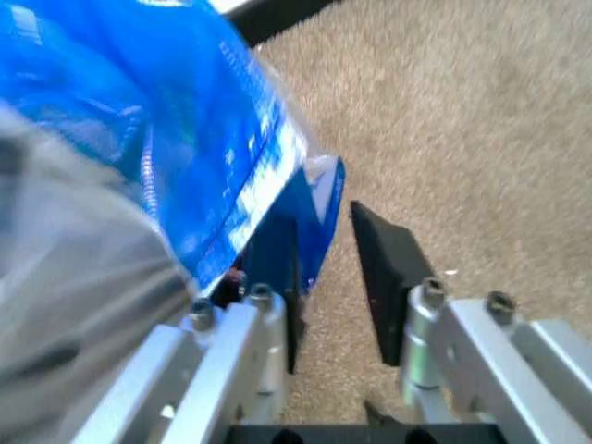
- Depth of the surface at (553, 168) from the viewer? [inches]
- Approximately 10.0 in.
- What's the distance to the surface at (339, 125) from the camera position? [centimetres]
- The camera is 33.4 cm from the surface at (339, 125).
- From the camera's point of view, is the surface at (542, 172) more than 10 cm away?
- Yep
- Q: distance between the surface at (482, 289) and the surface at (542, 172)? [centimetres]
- About 9.6 cm, straight-line.
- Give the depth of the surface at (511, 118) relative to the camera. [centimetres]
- Somewhere near 27.7 cm.
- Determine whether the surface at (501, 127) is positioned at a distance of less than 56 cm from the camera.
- Yep
